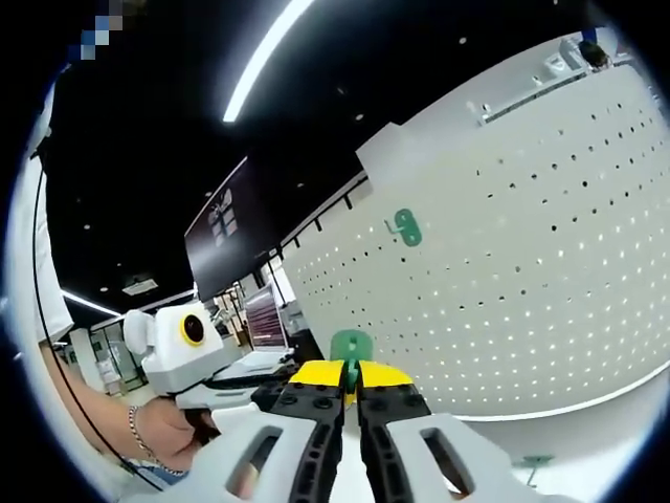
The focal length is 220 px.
Say the depth of the surface at (218, 396).
[1] 10.5 cm
[2] 4.8 cm
[3] 23.1 cm
1

Estimate depth: the surface at (228, 285).
[1] 156.8 cm
[2] 74.9 cm
2

Would you say the surface at (246, 380) lies more than 8 cm from where the camera is?
[1] No
[2] Yes
2

what is distance of the surface at (404, 168) to the camera
[1] 463.8 cm
[2] 146.4 cm
[3] 260.6 cm
3

Is the camera closer to the surface at (367, 305) than to the surface at (190, 383)?
[1] Yes
[2] No
2

How far away from the viewer does the surface at (503, 391) sit?
[1] 10.4 cm
[2] 20.0 cm
2

